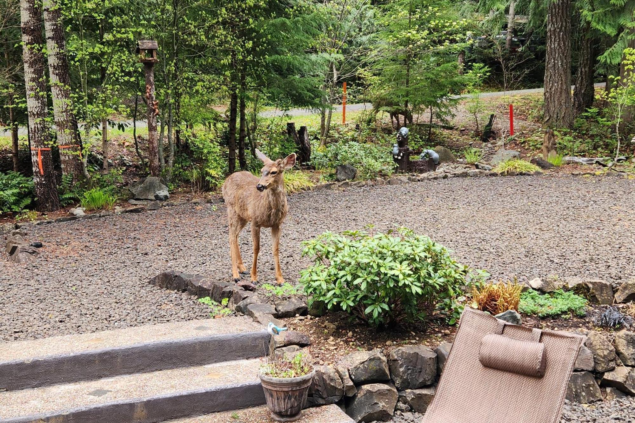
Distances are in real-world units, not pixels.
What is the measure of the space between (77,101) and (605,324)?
9.52 m

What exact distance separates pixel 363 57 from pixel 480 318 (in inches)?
464

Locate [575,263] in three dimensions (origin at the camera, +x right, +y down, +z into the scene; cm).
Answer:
(288, 58, 598)

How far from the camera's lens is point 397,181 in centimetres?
1140

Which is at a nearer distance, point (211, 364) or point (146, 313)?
point (211, 364)

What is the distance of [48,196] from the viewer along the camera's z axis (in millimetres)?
9594

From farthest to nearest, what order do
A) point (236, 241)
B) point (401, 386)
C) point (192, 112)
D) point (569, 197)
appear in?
point (192, 112) > point (569, 197) > point (236, 241) > point (401, 386)

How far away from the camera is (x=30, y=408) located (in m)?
3.49

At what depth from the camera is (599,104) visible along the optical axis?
54.7ft

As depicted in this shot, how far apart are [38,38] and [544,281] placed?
883cm

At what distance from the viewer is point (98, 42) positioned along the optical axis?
417 inches

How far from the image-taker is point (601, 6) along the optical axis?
12922mm

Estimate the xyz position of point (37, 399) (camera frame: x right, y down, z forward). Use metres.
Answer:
(-1.91, 1.28, 3.65)

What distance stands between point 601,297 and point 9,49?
1160 cm

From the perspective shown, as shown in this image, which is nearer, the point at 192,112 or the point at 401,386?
the point at 401,386

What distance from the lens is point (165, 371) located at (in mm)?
4098

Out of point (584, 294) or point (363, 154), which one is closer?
point (584, 294)

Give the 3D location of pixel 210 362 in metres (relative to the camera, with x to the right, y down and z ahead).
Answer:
(-0.85, 1.20, 4.24)

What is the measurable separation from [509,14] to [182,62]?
51.9 feet

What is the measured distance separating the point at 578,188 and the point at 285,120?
7.36 m

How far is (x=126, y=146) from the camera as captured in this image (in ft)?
45.9

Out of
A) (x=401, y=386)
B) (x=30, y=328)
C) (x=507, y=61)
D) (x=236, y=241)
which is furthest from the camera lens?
(x=507, y=61)

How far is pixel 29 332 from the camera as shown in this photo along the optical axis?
15.7ft
